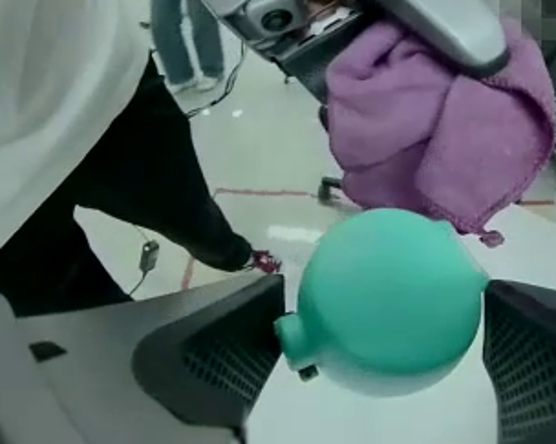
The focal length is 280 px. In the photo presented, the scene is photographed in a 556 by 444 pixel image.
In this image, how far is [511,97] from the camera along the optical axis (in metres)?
0.073

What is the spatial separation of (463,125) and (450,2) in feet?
0.170

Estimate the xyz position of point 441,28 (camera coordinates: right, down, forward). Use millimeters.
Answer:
(59, -74, 76)

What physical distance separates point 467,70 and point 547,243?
1.193 feet

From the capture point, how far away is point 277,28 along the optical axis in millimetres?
133

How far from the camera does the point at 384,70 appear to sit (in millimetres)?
108

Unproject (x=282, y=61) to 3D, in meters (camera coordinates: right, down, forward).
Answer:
(-0.002, -0.095, 0.152)

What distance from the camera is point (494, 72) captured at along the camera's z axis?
0.241 ft

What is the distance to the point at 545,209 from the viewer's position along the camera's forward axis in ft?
3.162

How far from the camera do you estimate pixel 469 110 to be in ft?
0.272

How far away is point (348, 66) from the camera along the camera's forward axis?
11.5cm

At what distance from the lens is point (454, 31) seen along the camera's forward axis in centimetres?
7.4

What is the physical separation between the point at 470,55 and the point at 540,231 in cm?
37.4

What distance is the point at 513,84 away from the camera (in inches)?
2.73

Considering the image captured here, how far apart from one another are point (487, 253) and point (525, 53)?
307 mm

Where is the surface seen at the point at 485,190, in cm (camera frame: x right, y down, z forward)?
(8.3, -0.9, 9.2)
